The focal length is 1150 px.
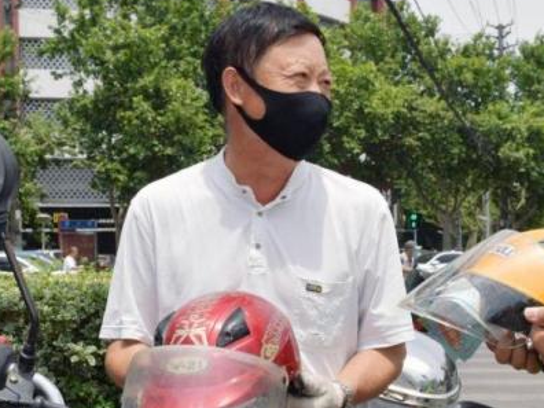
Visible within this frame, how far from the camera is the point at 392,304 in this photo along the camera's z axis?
259 cm

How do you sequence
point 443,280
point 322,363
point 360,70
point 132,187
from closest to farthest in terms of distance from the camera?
point 443,280
point 322,363
point 132,187
point 360,70

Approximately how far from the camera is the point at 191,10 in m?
26.2

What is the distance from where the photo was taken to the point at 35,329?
164cm

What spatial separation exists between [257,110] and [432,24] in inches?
1369

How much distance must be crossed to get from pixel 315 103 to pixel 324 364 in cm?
57

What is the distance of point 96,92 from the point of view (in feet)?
84.2

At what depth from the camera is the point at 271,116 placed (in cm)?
255

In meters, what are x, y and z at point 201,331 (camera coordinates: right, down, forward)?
(-0.12, 0.21, 1.88)

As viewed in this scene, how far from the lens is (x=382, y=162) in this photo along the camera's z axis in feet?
118

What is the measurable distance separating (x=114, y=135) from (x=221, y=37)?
2411cm

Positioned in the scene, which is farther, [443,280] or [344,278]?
[344,278]

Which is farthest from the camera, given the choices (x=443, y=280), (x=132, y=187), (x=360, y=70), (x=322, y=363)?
(x=360, y=70)

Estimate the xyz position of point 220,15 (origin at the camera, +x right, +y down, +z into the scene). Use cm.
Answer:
(-126, -456, 2863)

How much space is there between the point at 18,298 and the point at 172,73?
19.7 m

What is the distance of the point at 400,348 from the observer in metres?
2.57

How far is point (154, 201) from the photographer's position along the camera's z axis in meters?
2.59

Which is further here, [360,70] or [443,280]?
[360,70]

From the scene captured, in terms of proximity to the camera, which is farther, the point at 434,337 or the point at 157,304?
the point at 157,304

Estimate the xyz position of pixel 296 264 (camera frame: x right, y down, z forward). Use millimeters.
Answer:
(53, 133, 2530)

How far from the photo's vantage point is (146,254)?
256cm

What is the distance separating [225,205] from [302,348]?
37cm

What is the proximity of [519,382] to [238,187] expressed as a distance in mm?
11382
